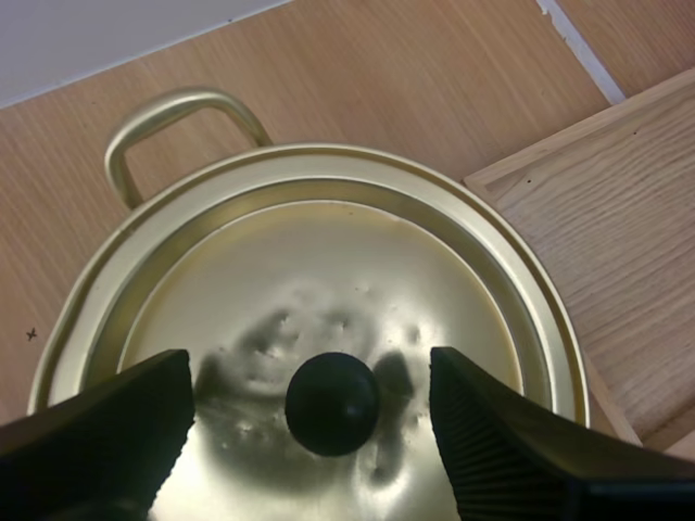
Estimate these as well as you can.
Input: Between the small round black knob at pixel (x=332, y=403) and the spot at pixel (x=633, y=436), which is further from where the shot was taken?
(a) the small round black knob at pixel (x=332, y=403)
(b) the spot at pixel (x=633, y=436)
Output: b
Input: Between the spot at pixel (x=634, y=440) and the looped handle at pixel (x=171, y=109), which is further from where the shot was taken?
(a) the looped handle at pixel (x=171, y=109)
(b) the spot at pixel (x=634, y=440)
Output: b
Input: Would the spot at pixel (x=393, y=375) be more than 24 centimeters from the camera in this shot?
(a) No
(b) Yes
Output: a
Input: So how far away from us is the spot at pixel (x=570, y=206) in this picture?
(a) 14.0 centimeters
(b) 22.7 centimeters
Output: b
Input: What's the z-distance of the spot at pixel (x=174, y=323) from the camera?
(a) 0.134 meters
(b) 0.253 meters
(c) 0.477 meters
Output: a
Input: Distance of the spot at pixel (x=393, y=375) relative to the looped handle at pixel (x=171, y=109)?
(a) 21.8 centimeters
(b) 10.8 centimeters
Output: b
